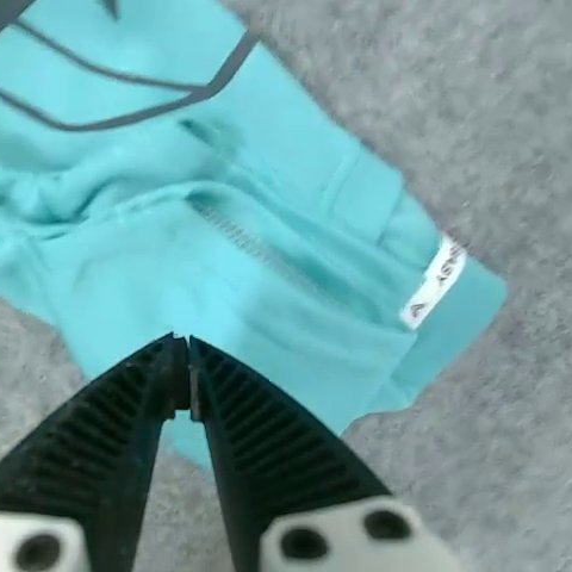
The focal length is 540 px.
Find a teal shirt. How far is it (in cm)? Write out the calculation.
Position in the image: (207, 238)
Edges: (62, 335), (250, 31)
Size in pixels = sqrt((250 - 62)^2 + (335 - 31)^2) = 357 px
True size ≈ 11.4 cm
Depth = focal length * true size / size in pixels = 540 * 11.4 / 357 = 17.2 cm
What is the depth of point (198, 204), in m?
0.177
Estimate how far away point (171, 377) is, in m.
0.121
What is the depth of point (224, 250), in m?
0.179
